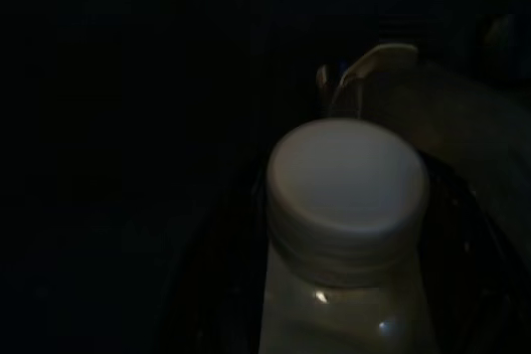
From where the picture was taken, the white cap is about 0.09 m away.
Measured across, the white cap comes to 0.03 m.
